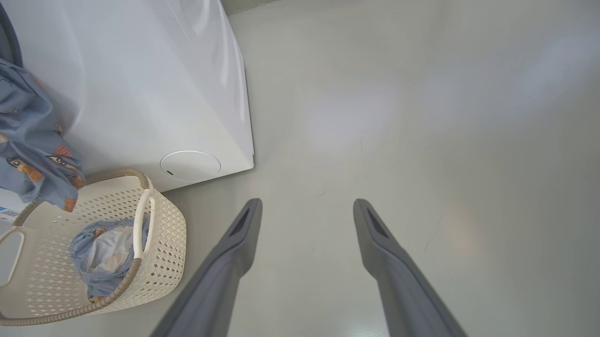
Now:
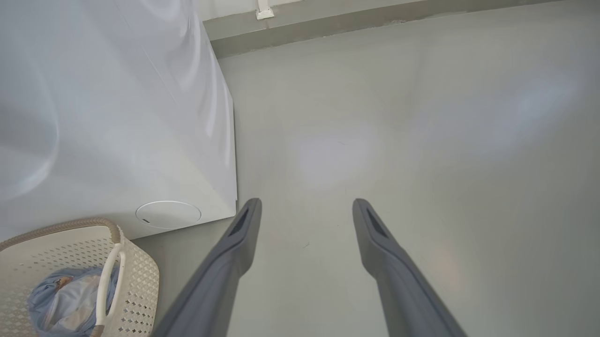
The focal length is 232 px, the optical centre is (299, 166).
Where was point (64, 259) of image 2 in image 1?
[98, 212]
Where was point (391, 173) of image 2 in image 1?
[406, 123]
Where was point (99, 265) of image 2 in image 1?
[129, 217]
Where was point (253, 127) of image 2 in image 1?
[265, 85]
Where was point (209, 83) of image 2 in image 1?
[220, 36]
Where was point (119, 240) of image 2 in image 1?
[148, 186]
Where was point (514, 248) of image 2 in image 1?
[531, 189]
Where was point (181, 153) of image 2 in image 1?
[200, 98]
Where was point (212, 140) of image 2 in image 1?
[227, 92]
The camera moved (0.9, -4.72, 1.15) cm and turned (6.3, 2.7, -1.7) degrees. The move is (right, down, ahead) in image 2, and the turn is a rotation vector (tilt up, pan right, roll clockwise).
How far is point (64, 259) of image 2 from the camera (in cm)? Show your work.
Same point in image 1: (98, 212)
Lens distortion: too large to triangulate
Depth: about 42.0 cm
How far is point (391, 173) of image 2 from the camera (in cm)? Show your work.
Same point in image 1: (406, 123)
Lens distortion: small
With the camera's turn undone = (406, 123) rotated by (-6.3, -2.7, 1.7) degrees = (393, 152)
Disparity in y = 152 - 173 = -21 px
Pixels from centre = 152 - 166 = -14 px
Depth = (focal length * move down - pixels from centre * move ahead) / disparity = (232 * (-4.72) - (-14) * 1.15) / (-21) = (-1095.04 - (-16.1)) / (-21) = -1078.94 / (-21) = 51.4 cm
